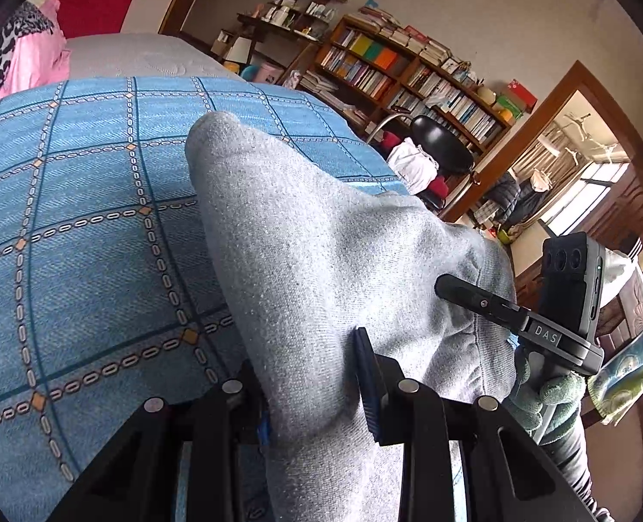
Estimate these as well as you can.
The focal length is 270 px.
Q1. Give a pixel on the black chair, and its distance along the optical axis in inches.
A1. (440, 147), 52 inches

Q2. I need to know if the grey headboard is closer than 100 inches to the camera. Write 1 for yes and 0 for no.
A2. No grey headboard in this image

